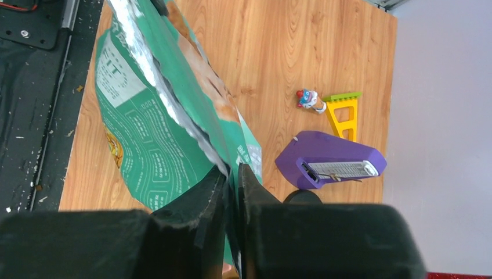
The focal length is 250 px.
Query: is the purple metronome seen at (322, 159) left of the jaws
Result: No
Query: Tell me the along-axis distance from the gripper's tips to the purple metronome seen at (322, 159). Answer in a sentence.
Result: In the pointing direction, the distance still to close between the jaws and the purple metronome seen at (322, 159) is 172 mm.
